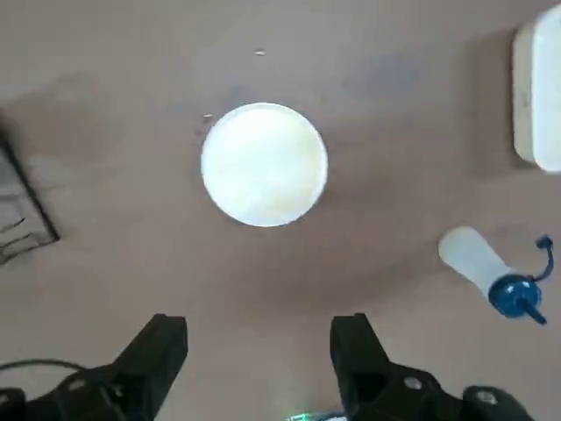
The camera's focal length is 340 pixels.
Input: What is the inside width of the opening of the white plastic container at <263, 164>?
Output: 167 millimetres
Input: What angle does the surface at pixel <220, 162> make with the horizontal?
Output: 18 deg
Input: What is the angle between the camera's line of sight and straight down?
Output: 19 deg
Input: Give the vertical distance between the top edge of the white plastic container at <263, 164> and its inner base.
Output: 18 millimetres
